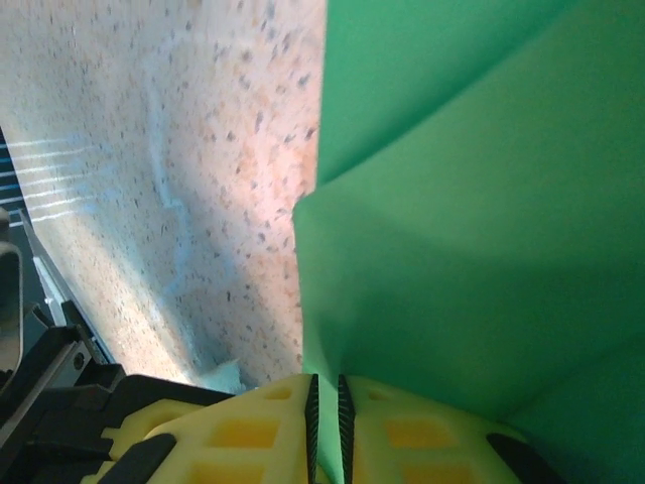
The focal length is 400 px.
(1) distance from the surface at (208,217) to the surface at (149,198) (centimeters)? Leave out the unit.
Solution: 4.7
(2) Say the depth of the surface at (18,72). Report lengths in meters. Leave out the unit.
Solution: 0.270
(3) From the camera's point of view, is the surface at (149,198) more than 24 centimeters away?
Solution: no
